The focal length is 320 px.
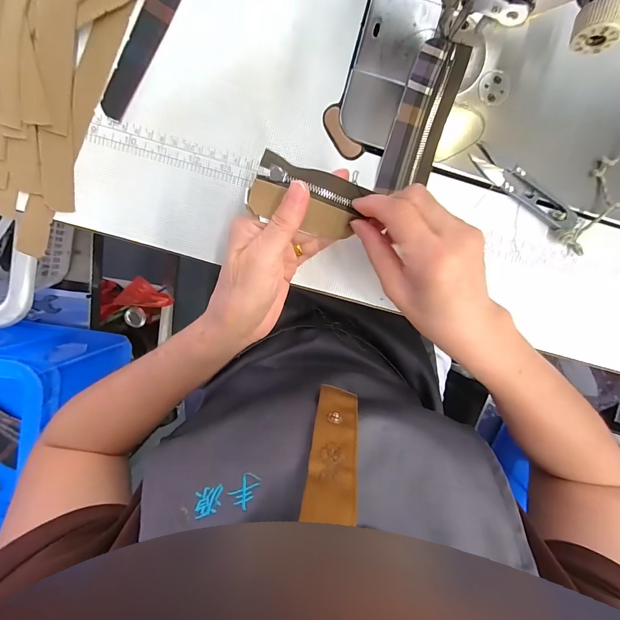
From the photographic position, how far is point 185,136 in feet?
0.842

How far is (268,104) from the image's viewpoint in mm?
254

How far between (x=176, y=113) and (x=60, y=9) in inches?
3.70

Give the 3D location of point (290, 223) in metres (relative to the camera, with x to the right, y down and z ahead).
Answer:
(-0.012, -0.055, 0.205)

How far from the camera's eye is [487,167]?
0.877 ft

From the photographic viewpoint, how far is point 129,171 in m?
0.256

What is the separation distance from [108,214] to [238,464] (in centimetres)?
21.9

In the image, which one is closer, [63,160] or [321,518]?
[321,518]

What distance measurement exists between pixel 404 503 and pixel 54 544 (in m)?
0.203

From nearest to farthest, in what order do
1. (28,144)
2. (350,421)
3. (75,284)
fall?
1. (350,421)
2. (28,144)
3. (75,284)

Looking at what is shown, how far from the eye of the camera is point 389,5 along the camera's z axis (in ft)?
0.825

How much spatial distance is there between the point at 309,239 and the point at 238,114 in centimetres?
11.7

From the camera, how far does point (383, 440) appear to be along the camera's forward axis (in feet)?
0.720

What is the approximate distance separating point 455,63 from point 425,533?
1.086 ft

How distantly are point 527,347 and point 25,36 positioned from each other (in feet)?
1.375

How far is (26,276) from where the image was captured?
1.219 feet

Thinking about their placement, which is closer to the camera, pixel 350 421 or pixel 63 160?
pixel 350 421

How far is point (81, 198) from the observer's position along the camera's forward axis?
0.258 m

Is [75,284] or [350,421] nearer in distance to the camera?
[350,421]

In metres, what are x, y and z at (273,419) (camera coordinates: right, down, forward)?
(-0.027, 0.081, 0.239)

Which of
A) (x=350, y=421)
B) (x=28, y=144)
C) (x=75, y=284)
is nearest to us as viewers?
(x=350, y=421)

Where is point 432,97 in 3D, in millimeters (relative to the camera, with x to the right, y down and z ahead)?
(99, -170, 258)

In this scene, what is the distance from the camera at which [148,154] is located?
0.256 metres
